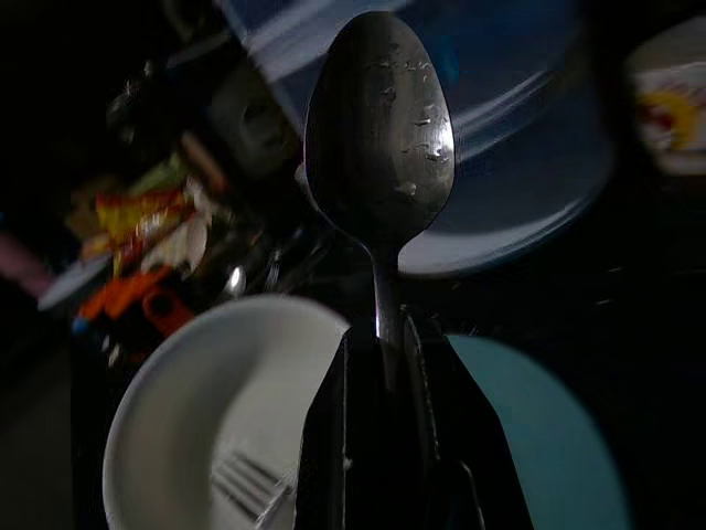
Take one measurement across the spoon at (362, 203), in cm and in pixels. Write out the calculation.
Real size ≈ 3.6 cm
Edge pixels: (317, 203), (445, 203)
Size in the image = 445 − 317 = 128 px
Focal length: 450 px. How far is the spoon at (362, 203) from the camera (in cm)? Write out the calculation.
Depth = focal length × real size ÷ size in the image = 450 × 3.6 ÷ 128 = 12.7 cm
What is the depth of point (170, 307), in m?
0.48
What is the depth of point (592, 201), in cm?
34.6
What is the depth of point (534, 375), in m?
0.26
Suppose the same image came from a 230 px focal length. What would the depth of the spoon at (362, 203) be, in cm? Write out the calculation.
Depth = focal length × real size ÷ size in the image = 230 × 3.6 ÷ 128 = 6.5 cm
